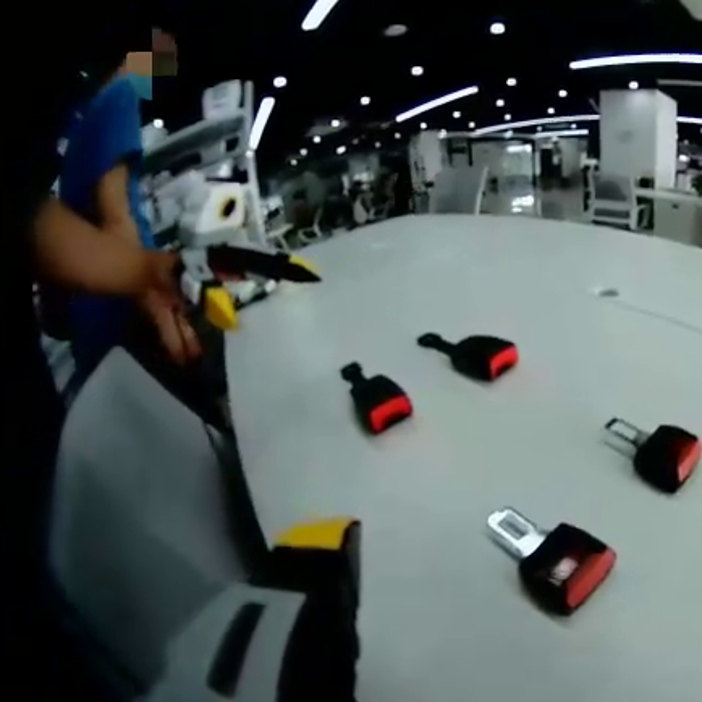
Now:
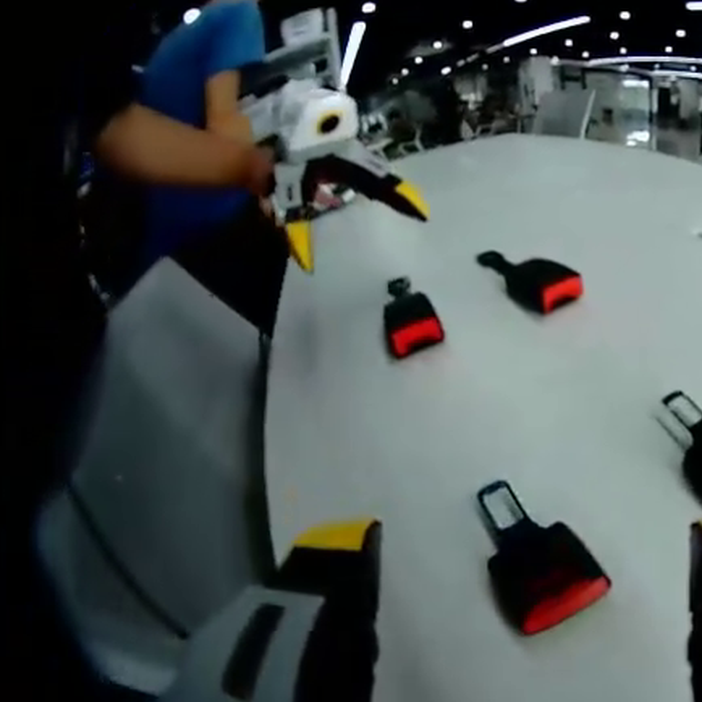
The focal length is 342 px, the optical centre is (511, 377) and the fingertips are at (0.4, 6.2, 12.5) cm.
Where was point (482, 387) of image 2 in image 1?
[458, 444]
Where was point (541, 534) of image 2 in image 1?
[553, 535]
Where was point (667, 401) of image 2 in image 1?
[608, 427]
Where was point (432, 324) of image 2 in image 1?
[401, 400]
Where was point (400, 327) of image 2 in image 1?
[375, 406]
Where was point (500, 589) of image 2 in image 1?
[530, 585]
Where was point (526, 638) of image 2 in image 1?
[563, 616]
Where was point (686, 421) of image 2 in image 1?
[628, 437]
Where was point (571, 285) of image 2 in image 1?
[510, 354]
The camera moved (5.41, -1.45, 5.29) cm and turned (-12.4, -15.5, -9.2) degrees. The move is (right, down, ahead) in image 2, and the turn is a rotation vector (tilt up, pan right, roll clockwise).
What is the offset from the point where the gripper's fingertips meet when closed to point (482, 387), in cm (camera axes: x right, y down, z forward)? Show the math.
Same point in image 1: (458, 444)
Lens distortion: small
Corrected for the turn = (458, 444) rotated by (12.4, 15.5, 9.2) degrees = (547, 367)
Shift in x = 547 - 482 = 65 px
Pixels from centre = 547 - 511 = 36 px
Depth = (focal length · move right - pixels from centre · move ahead) / shift = (342 · 5.41 - 36 · 5.29) / 65 = (1850.22 - 190.44) / 65 = 1659.78 / 65 = 25.5 cm
Right of the camera = (x - centre x) · depth / focal length = (482 - 511) · 25.5 / 342 = -2.2 cm
Down from the camera = (y - centre y) · depth / focal length = (387 - 377) · 25.5 / 342 = 0.7 cm
Offset = (right, down, depth) - fingertips = (-2.2, 0.7, 25.5) - (0.4, 6.2, 12.5) = (-2.6, -5.5, 13.0) cm
Between the fingers? no
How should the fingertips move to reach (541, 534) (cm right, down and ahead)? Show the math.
Same point in image 1: (553, 535)
Lens distortion: small
Corrected for the turn = (553, 535) rotated by (12.4, 15.5, 9.2) degrees = (625, 471)
Shift in x = 625 - 541 = 84 px
Pixels from centre = 625 - 511 = 114 px
Depth = (focal length · move right - pixels from centre · move ahead) / shift = (342 · 5.41 - 114 · 5.29) / 84 = (1850.22 - 603.06) / 84 = 1247.16 / 84 = 14.8 cm
Right of the camera ≈ 1.4 cm
Down from the camera ≈ 7.4 cm
Offset = (right, down, depth) - fingertips = (1.4, 7.4, 14.8) - (0.4, 6.2, 12.5) = (1.0, 1.2, 2.3) cm
Between the fingers? no
